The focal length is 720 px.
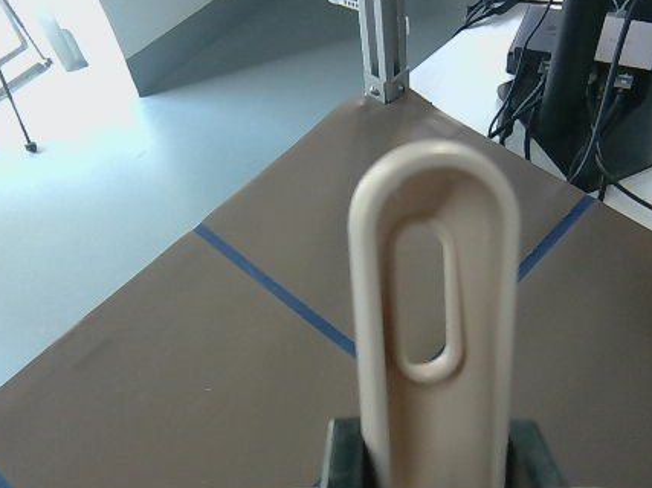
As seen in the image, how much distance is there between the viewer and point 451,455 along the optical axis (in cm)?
14.6

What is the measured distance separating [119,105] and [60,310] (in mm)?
654

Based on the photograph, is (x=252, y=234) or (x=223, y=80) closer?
(x=252, y=234)

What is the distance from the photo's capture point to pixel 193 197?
5.881 feet

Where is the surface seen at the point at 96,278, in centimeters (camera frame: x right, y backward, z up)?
(-52.1, -167.8, -8.0)

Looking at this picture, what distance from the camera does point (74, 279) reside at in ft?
5.53

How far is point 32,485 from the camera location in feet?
1.65

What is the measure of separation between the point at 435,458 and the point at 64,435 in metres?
0.44

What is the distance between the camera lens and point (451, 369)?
141 millimetres

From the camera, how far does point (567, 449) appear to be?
1.519 ft

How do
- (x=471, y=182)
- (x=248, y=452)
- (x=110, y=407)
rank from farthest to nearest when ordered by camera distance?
(x=110, y=407) > (x=248, y=452) > (x=471, y=182)

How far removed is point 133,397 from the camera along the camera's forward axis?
20.95 inches

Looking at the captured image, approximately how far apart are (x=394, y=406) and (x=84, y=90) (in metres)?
2.10

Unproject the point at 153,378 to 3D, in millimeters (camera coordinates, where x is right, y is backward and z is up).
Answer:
(-128, -538, -101)

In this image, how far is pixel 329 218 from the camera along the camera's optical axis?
0.60m

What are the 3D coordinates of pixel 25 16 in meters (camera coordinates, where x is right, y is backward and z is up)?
(-0.800, -2.010, 0.608)

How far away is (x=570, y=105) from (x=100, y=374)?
0.48m

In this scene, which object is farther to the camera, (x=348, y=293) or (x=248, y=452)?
(x=348, y=293)

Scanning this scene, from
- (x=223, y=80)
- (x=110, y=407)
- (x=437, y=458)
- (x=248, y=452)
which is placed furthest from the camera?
(x=223, y=80)

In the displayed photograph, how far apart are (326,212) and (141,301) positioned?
0.17m

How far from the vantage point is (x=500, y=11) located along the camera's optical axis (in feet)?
2.75

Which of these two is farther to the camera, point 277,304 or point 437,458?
point 277,304

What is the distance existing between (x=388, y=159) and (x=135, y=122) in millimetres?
1949
